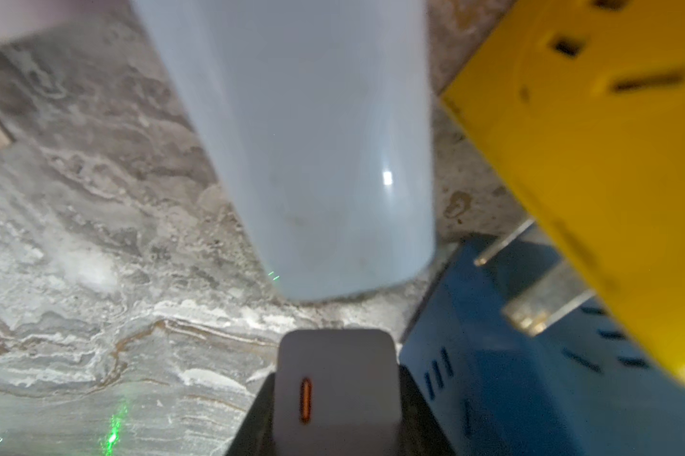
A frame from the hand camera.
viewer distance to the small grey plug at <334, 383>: 6.9 cm.
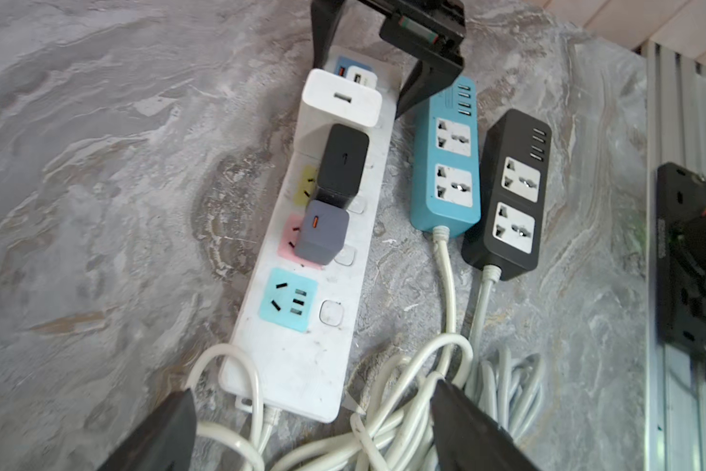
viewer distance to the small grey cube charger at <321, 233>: 20.6 cm.
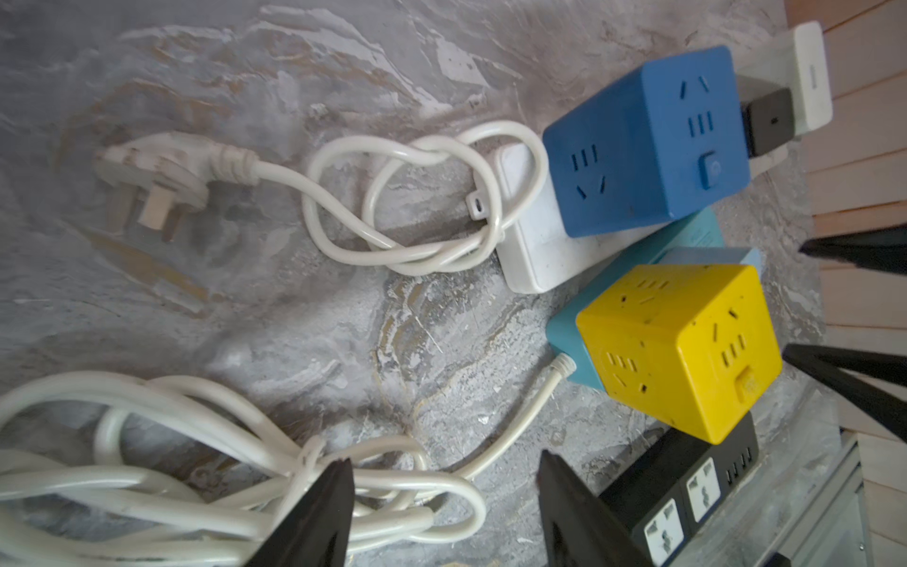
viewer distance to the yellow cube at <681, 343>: 13.2 cm.
